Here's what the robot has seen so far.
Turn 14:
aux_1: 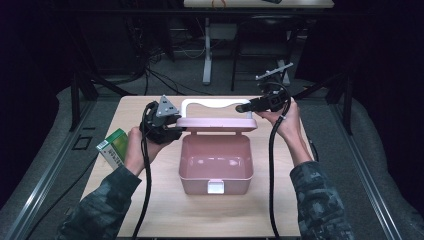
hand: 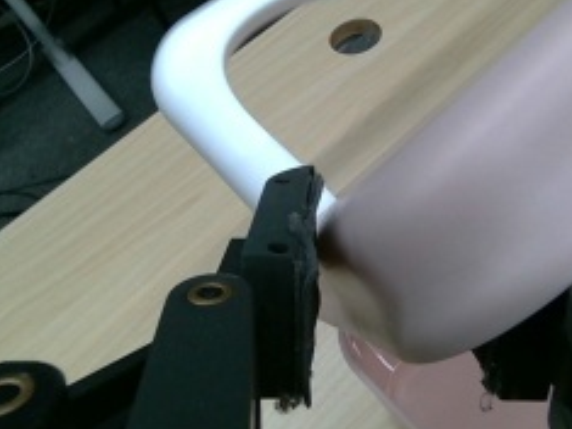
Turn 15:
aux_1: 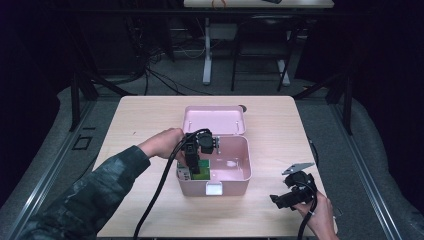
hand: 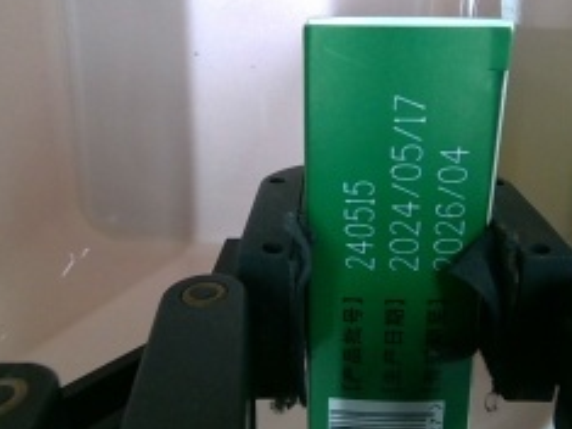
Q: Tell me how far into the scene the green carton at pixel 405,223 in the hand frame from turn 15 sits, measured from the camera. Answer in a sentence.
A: The green carton at pixel 405,223 in the hand frame from turn 15 sits 9cm from the camera.
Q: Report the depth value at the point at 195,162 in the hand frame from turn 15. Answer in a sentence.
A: The range from the camera to the point at 195,162 in the hand frame from turn 15 is 22cm.
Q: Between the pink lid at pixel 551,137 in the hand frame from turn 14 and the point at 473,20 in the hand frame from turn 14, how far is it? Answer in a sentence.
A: A string stretched from the point at 473,20 in the hand frame from turn 14 to the pink lid at pixel 551,137 in the hand frame from turn 14 would measure 43cm.
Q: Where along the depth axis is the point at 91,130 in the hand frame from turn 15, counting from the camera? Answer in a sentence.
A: Relative to the camera, the point at 91,130 in the hand frame from turn 15 sits at a depth of 22cm.
